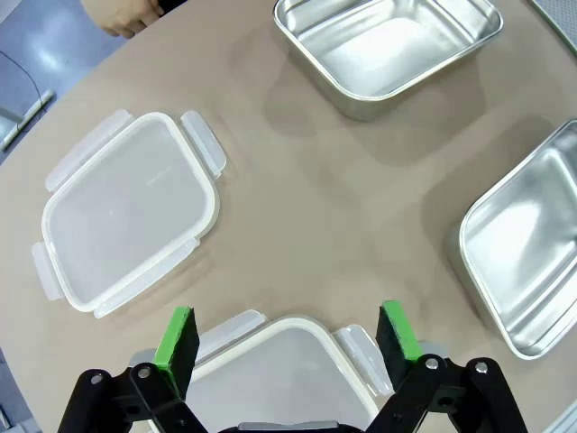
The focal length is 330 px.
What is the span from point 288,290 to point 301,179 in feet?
0.292

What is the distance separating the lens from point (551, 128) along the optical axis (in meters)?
0.241

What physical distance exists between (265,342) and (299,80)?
0.222 metres

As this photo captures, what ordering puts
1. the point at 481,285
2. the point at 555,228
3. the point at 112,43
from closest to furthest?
the point at 481,285 → the point at 555,228 → the point at 112,43

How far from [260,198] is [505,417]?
22.5 centimetres

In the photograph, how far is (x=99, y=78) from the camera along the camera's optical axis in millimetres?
296

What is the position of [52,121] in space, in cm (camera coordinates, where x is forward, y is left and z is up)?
(29.8, 27.4, 11.6)

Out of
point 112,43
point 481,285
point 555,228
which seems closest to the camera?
point 481,285

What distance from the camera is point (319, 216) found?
10.03 inches

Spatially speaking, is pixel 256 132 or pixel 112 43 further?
pixel 112 43

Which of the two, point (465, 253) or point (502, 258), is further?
point (502, 258)

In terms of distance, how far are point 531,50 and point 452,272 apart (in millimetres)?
268

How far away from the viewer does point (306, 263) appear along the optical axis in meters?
0.252

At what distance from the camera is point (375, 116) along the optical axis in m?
0.252

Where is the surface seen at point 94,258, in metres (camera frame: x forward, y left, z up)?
(0.266, 0.180, -0.034)

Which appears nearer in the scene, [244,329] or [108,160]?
[244,329]

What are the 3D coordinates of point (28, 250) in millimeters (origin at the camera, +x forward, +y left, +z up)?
(283, 291, -32)

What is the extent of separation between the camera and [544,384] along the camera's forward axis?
21.2 centimetres

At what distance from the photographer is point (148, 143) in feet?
0.893

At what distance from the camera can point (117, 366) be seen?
25.8cm

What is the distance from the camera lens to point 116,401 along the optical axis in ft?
0.283

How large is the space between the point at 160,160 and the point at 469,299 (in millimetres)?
286

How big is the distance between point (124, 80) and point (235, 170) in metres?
0.167
